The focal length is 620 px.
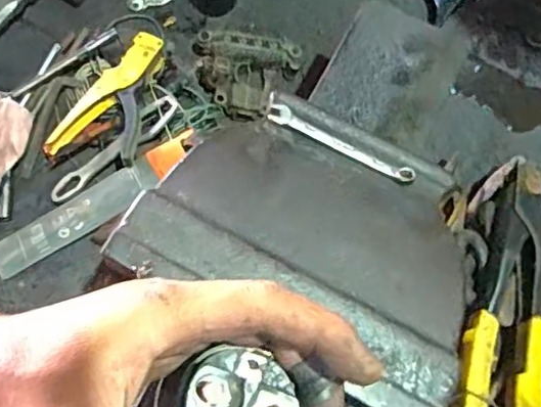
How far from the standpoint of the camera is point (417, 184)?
1.509 ft

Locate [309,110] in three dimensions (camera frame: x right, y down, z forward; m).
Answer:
(0.029, -0.069, 0.469)

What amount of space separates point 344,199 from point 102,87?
334mm

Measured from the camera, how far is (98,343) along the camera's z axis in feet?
0.73

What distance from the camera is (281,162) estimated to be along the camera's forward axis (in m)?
0.40

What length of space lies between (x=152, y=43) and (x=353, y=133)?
0.949 feet

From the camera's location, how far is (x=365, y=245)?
1.228ft

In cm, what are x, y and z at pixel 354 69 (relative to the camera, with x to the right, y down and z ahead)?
(7.0, -11.3, 52.7)

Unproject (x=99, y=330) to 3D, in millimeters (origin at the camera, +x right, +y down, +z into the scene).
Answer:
(-62, 46, 224)

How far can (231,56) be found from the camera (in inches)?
25.71

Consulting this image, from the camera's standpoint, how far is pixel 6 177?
599 millimetres

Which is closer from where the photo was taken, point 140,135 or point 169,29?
point 140,135

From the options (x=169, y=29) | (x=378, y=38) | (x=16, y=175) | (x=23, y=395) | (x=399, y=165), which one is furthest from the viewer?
(x=169, y=29)

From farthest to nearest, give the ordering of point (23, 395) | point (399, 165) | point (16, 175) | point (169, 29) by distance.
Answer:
point (169, 29) > point (16, 175) > point (399, 165) > point (23, 395)

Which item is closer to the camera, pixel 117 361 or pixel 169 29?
pixel 117 361

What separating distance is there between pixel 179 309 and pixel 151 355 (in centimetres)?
1.9

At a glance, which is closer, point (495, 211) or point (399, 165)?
point (399, 165)

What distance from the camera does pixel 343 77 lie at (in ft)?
1.72

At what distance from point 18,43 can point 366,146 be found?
43.1 cm

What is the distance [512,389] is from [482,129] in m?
0.31

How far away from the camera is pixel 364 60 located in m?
0.53

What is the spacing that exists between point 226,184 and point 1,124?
13.42 inches

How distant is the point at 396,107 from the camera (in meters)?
0.52
